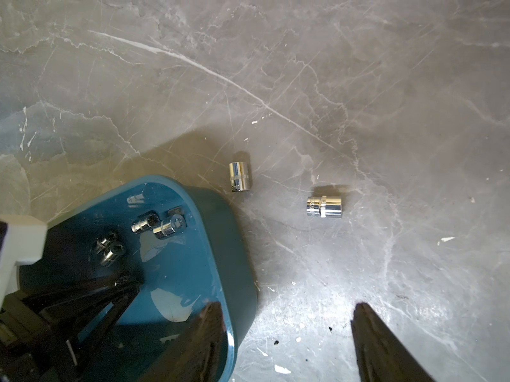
In the photo, the short socket at <326, 206> is found to the right of the gripper.
Looking down the gripper's axis, the fingertips are behind the short socket at <326, 206> by 91 mm.
